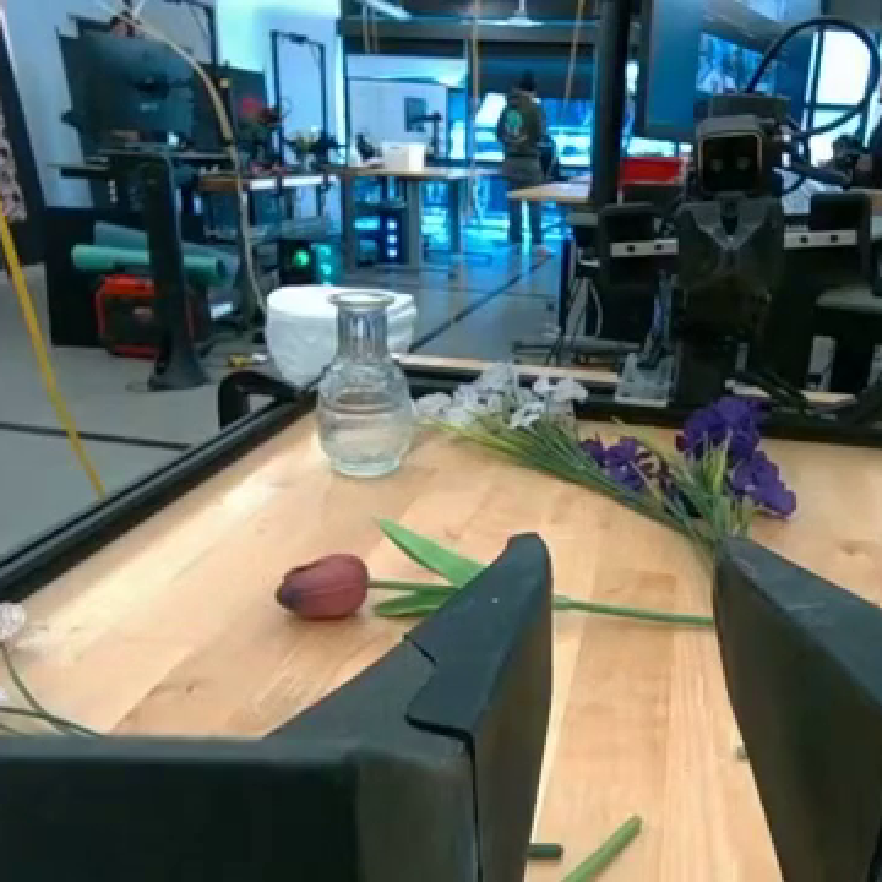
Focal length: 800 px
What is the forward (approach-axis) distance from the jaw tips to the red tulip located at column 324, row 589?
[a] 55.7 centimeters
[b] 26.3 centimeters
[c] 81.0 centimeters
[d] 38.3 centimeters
b
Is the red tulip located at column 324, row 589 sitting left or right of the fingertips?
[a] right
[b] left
b
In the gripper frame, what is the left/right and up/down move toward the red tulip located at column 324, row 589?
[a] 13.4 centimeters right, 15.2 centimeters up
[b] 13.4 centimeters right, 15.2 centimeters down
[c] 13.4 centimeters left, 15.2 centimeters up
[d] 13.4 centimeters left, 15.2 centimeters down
d
